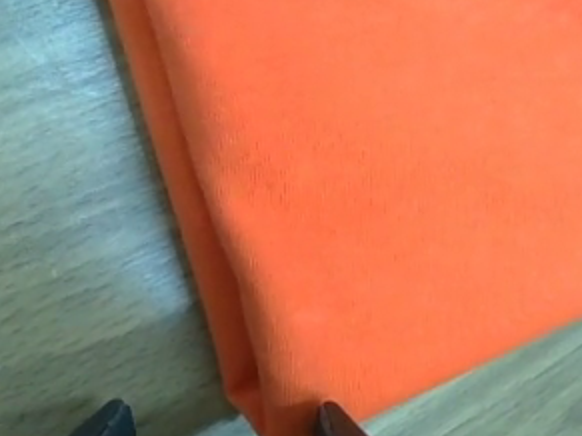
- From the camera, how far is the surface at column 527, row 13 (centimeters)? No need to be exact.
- The camera sees the surface at column 527, row 13 at a depth of 17 centimeters.
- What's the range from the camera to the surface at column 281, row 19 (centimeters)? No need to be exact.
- Along the camera's viewing axis, the surface at column 281, row 19 is 15 centimeters out.
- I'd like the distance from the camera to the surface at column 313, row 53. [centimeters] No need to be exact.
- The distance from the camera to the surface at column 313, row 53 is 15 centimeters.
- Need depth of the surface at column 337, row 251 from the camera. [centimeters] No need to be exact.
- Looking through the camera, the surface at column 337, row 251 is about 16 centimeters away.
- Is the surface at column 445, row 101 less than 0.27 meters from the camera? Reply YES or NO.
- YES
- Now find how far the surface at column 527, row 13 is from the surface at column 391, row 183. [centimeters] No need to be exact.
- The actual distance between the surface at column 391, row 183 and the surface at column 527, row 13 is close to 5 centimeters.
